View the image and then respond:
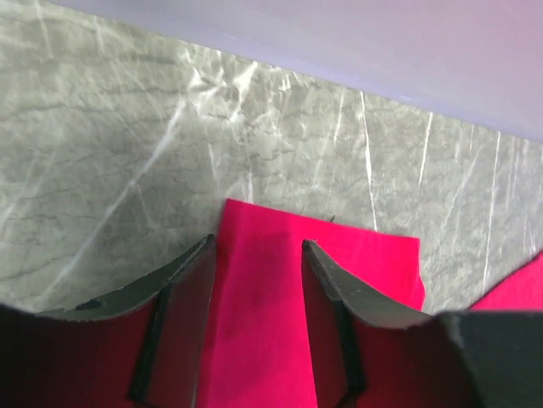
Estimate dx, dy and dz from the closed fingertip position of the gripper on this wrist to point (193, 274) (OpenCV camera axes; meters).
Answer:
(-0.019, 0.005, -0.040)

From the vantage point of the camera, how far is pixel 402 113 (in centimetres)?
25.0

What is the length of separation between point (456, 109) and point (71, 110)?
300mm

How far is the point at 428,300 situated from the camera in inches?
10.75

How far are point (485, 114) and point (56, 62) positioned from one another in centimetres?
35.7

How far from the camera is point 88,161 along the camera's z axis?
0.407 ft

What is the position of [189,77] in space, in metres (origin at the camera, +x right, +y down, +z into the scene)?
(-0.036, -0.057, 0.148)

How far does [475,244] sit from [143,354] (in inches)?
13.68

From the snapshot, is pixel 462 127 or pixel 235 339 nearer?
pixel 235 339

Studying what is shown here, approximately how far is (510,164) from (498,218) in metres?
0.072

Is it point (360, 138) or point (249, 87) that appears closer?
point (249, 87)

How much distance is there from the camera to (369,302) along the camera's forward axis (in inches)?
3.13

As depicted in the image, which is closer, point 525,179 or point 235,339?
point 235,339

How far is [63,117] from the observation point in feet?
0.390

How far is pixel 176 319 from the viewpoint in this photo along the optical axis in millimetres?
90

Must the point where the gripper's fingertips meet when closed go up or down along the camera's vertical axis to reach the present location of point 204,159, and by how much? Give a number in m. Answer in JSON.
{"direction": "up", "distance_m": 0.039}

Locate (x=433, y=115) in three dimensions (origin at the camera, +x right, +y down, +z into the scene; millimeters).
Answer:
(138, -76, 277)

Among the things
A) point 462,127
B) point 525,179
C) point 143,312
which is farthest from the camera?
point 525,179

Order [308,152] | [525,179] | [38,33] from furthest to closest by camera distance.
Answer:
[525,179], [308,152], [38,33]

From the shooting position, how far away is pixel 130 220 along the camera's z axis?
13.3 centimetres

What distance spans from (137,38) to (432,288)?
27.5 cm

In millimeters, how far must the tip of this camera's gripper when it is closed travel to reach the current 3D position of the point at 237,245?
14

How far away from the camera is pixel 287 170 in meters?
0.182

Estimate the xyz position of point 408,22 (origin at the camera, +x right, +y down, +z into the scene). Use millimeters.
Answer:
(91, -120, 216)

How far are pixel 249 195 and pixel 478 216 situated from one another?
0.278m

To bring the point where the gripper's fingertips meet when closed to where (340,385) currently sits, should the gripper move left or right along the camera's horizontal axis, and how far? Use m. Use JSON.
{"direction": "right", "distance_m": 0.021}

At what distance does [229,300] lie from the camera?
0.516 feet
